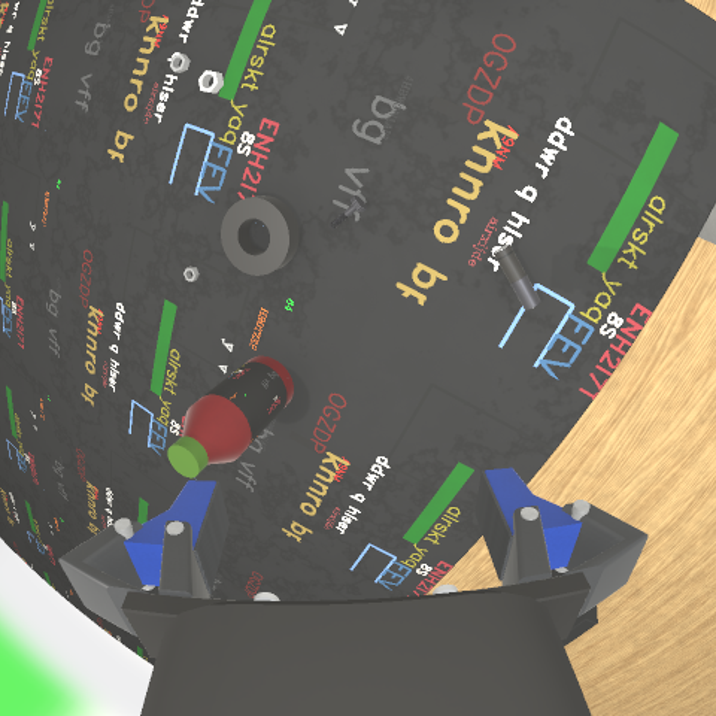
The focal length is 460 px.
How far across, left or right, is the nut near [188, 273] from the jaws? Roughly is fine. Reply in plain English. For the nut near [188, 273]: 15 cm to the left.
What two moves in the plane perpendicular to the gripper's axis would put the TCP in line with the roll of tape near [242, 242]? Roughly is fine. Reply in plain English. Roughly 9 cm to the left and 3 cm up.
Could you say whether the bolt or the nut near [176, 63] is closer to the end effector tips? Reply in plain English. The nearer one: the bolt.
